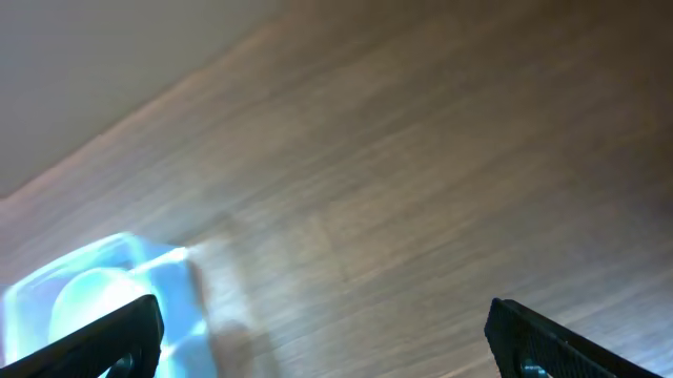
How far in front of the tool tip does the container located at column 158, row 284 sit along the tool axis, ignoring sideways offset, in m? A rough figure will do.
0.22 metres
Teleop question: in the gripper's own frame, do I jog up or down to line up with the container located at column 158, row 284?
Down
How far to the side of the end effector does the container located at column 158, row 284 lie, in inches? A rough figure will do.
Left 8 inches
